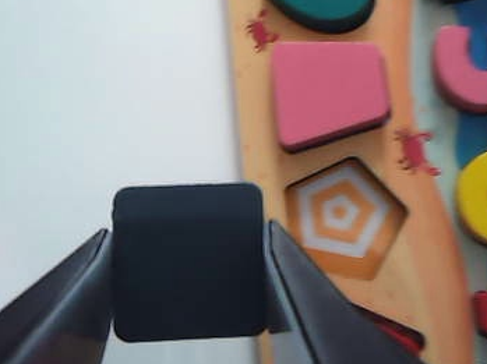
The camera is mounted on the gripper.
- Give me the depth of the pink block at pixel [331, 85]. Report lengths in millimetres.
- approximately 205 mm
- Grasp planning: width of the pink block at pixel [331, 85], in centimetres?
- approximately 3.6 cm
